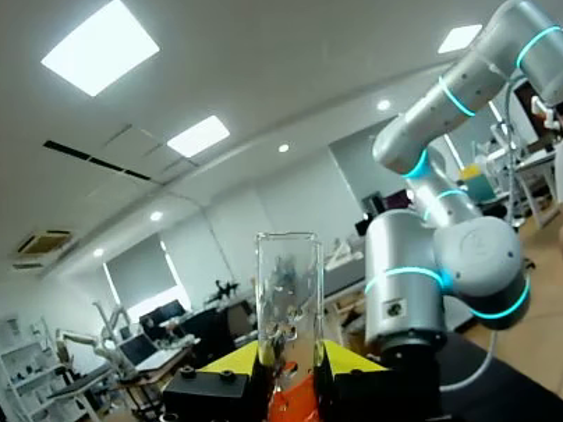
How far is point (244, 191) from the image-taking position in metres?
5.347

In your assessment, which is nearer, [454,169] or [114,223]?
[114,223]

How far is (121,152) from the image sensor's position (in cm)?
258.8

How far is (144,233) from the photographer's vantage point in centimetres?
501.0

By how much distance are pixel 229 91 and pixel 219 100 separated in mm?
146

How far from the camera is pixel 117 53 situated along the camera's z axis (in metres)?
1.430

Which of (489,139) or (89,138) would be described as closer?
(89,138)

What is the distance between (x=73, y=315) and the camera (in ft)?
13.513

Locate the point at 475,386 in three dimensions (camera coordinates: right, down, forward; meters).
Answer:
(0.331, 0.293, 0.357)

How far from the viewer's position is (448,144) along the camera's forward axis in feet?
16.745

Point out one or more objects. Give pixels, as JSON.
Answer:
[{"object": "clear glass test tube", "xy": [289, 302]}]

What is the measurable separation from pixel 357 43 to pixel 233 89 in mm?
1347

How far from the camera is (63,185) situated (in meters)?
2.413

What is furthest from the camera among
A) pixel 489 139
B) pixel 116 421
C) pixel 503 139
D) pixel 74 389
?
pixel 489 139

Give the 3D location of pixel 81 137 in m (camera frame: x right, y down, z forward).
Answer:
(-1.649, -0.642, 1.994)

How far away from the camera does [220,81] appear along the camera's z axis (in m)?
2.393

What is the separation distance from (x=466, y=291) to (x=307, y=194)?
5.037 meters

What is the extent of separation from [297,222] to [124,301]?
3.801m
